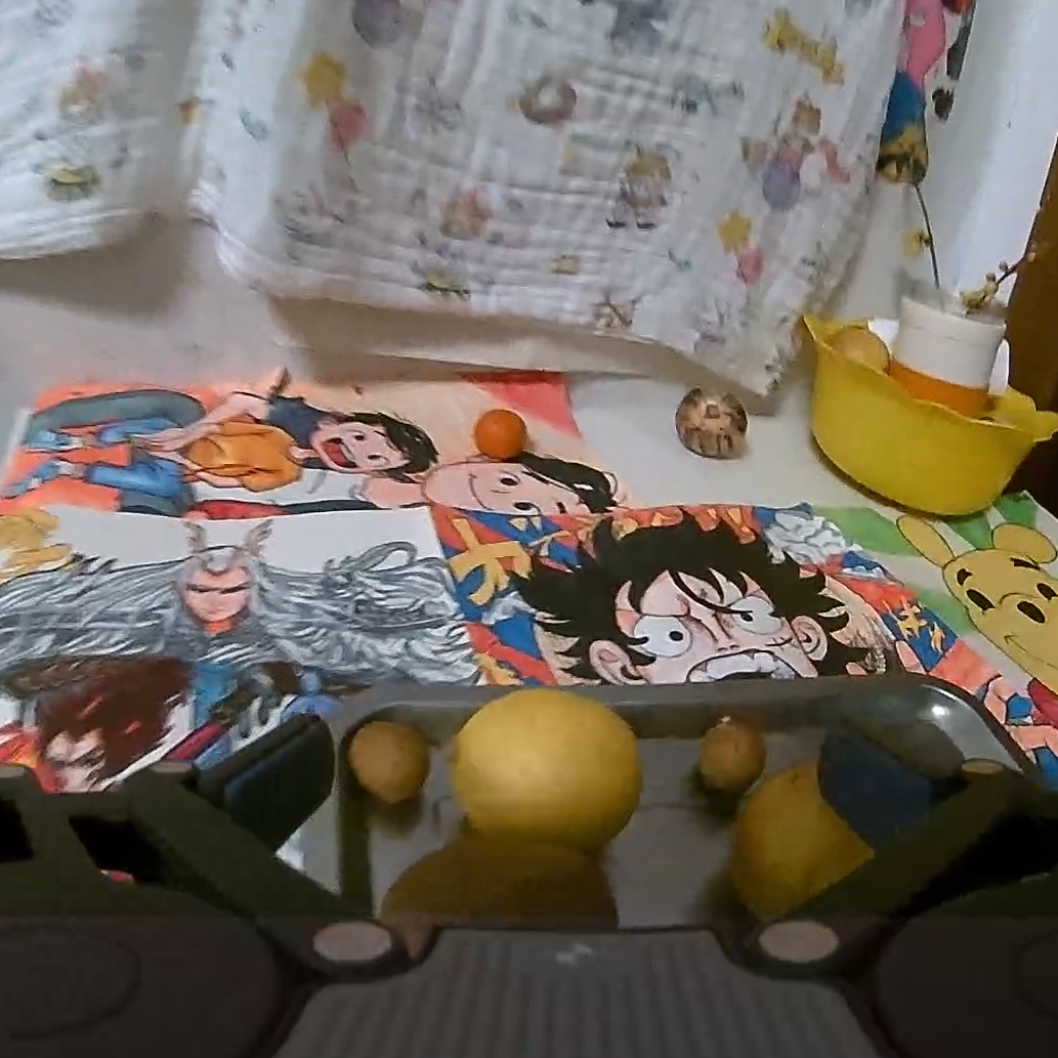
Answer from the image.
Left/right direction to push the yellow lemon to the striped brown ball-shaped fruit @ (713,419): right.
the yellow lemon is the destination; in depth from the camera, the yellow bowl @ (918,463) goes closer
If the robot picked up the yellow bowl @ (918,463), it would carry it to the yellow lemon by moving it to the left in the frame.
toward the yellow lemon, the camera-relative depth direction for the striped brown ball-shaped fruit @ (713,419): closer
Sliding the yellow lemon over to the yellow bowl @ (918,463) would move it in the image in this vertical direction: up.
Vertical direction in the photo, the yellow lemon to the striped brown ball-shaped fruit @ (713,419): up.
